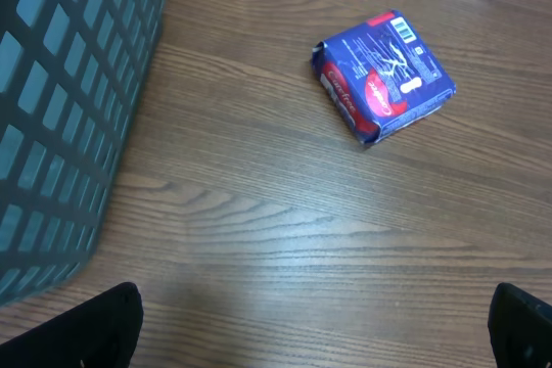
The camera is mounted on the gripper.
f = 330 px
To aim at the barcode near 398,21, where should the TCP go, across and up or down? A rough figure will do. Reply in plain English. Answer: Move 10 centimetres to the right and 7 centimetres up.
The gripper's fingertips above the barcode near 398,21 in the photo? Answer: No.
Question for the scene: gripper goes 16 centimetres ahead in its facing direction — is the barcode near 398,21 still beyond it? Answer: Yes
